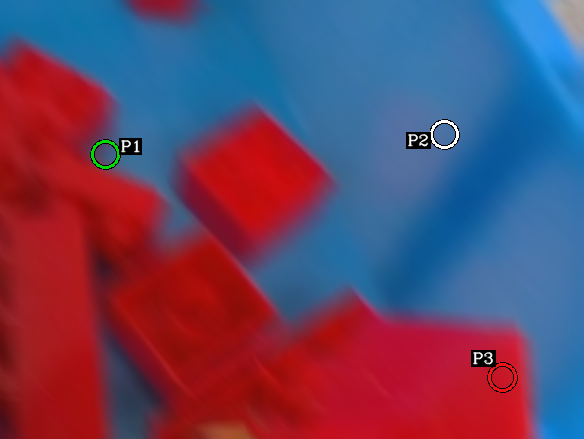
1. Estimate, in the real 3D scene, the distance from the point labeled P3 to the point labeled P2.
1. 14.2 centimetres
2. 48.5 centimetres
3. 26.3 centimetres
1
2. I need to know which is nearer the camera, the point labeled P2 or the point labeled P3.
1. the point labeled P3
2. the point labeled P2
1
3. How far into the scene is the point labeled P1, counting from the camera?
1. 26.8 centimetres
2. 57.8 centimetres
1
